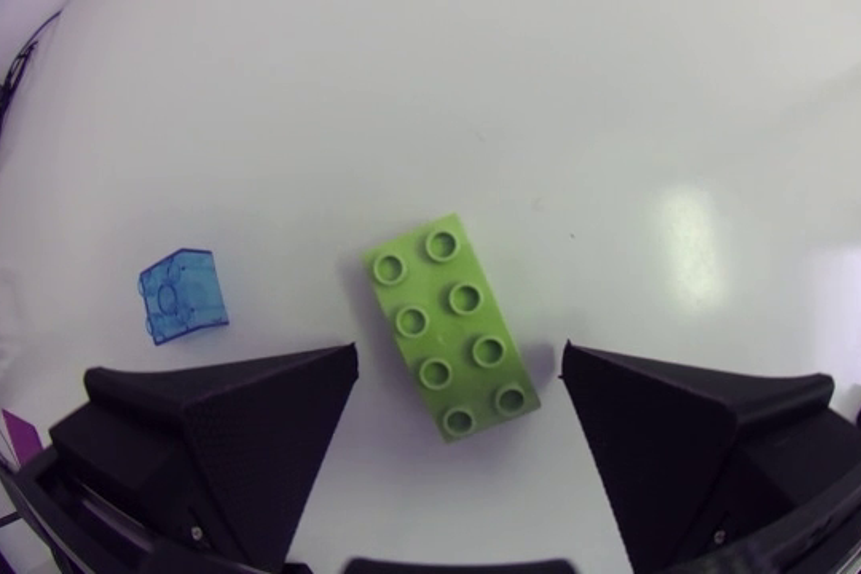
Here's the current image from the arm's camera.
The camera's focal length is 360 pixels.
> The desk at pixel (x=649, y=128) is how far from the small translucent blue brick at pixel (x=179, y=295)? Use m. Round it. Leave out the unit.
0.19
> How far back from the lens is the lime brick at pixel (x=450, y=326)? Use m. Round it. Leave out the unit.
0.10
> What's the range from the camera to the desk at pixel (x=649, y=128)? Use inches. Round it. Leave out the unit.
5
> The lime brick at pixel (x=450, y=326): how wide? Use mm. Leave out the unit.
30
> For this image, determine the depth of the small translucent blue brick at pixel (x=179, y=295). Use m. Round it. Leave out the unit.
0.10
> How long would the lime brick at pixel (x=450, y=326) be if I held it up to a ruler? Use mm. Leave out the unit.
61
